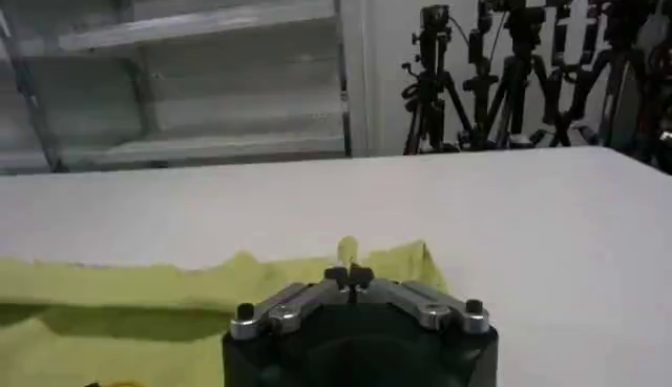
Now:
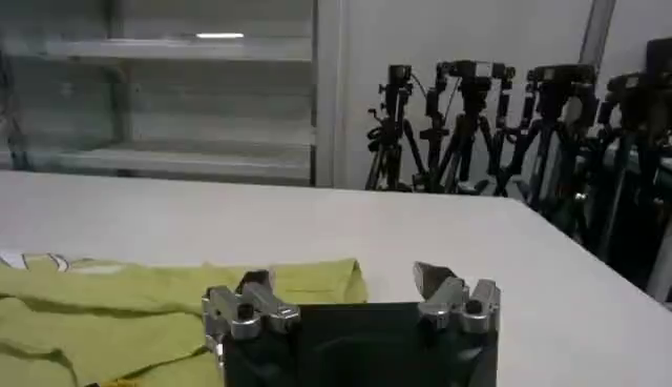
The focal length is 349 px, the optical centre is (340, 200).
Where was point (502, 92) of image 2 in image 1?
[558, 22]
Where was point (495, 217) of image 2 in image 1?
[583, 172]
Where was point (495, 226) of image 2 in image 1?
[588, 184]
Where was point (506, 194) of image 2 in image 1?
[569, 143]
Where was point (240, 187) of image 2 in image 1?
[273, 167]
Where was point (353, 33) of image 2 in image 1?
out of view
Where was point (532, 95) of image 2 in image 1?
[596, 20]
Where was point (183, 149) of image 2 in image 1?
[210, 133]
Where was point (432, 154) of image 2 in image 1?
[478, 106]
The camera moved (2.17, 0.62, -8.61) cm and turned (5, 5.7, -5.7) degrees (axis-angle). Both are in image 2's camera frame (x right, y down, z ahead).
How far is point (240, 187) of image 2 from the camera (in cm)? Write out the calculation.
Match in image 1: (273, 167)
Lens distortion: small
With the camera's turn undone = (273, 167) rotated by (-5, -5.7, 5.7) degrees = (239, 189)
Disparity in y = 189 - 187 = 2 px, too small to triangulate
Estimated depth ~ 69.0 cm
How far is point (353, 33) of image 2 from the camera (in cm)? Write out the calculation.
Match in image 1: out of view, so can't triangulate
Estimated depth ~ 148.3 cm
